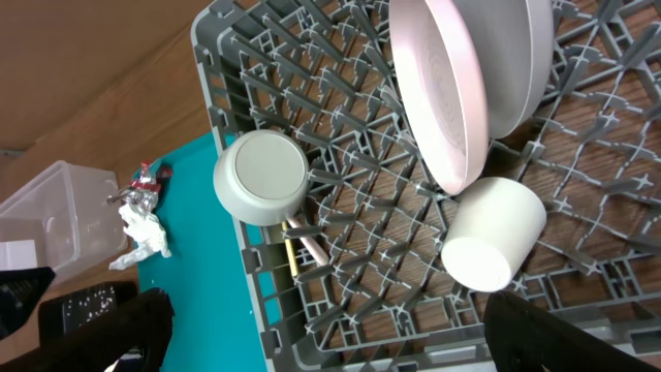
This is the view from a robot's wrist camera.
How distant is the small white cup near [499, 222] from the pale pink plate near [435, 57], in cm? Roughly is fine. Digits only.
16
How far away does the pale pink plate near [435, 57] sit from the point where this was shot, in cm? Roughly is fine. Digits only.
32
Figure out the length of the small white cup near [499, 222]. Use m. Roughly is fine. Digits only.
0.10
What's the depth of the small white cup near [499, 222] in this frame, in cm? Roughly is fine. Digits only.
27
